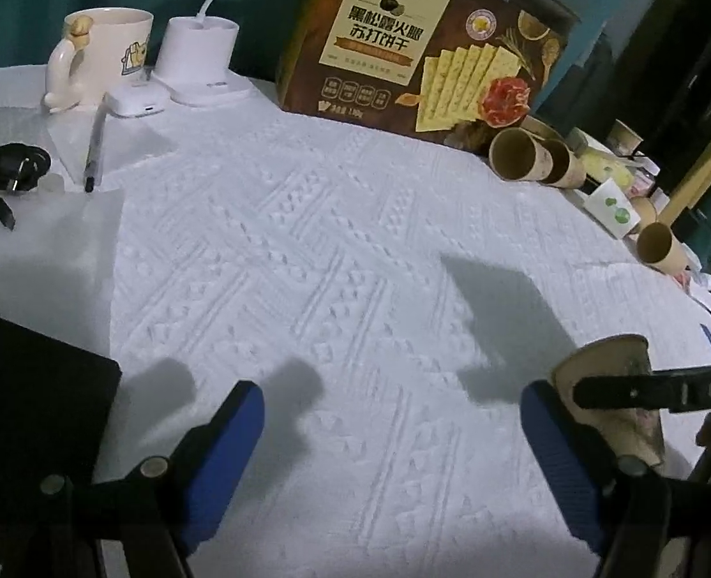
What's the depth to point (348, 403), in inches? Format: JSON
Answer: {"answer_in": 7.5}
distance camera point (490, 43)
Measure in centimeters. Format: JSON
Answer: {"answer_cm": 38.0}
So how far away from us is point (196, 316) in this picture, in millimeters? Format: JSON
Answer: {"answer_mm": 192}
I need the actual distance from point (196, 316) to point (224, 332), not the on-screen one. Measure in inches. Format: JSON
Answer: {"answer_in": 0.7}
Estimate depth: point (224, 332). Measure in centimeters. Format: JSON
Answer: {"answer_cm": 19.3}
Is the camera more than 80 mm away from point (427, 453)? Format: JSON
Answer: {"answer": true}
